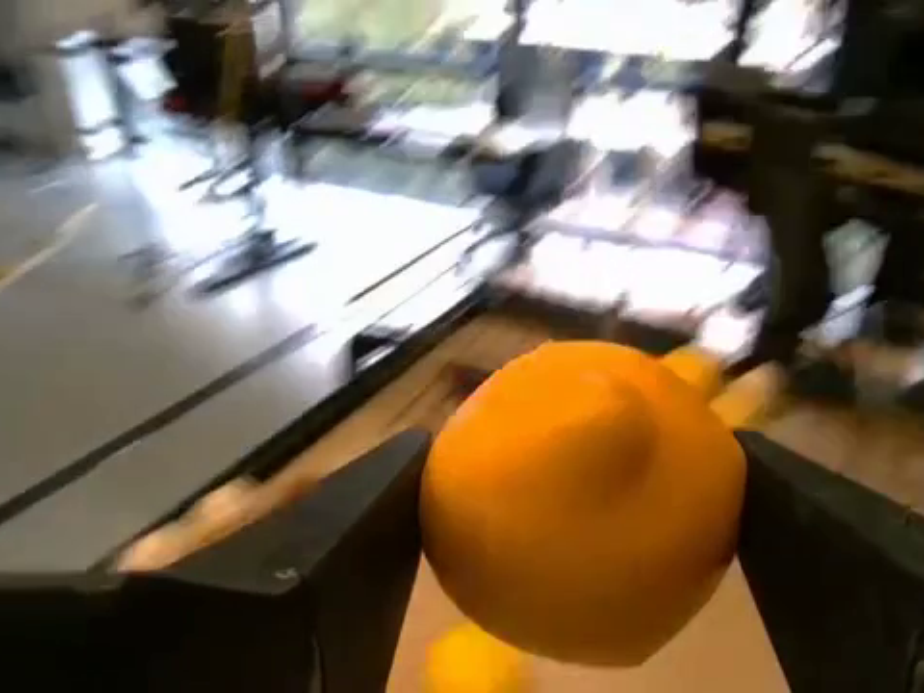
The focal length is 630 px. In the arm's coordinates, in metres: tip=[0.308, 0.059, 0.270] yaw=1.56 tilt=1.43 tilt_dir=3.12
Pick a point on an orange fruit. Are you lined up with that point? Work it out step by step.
Orange fruit: at (584, 474)
Where the gripper would land if lowered straight down: (581, 461)
Error right in the picture ≈ -0.003 m
Error up in the picture ≈ -0.023 m
Picture right, in the arm's axes = (cos(yaw), sin(yaw)) = (cos(1.56), sin(1.56)) = (0.011, 1.000)
Picture up, in the arm's axes = (-sin(yaw), cos(yaw)) = (-1.000, 0.011)
Move = error right · picture right + error up · picture up = -0.003 · (0.011, 1.000) + (-0.023) · (-1.000, 0.011) = (0.023, -0.003) m
Target = tip + move = (0.308, 0.059) + (0.023, -0.003) = (0.331, 0.056) m
Length of the move = √(0.023² + (-0.003)²) = 0.023 m
Lined up (within 0.02 m)? 0.023 ≥ 0.02, so no
